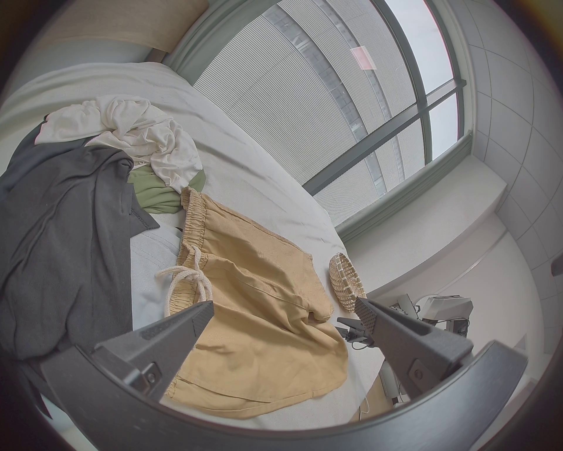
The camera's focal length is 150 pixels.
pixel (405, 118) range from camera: 1021 millimeters.
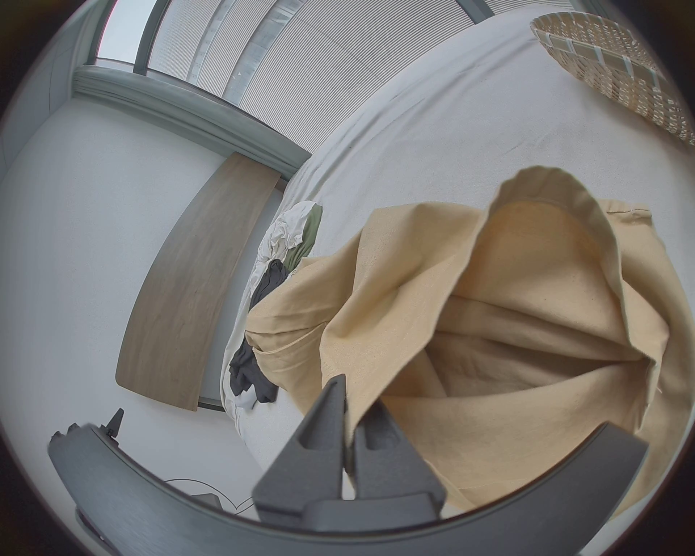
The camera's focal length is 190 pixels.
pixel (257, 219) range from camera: 1051 millimeters.
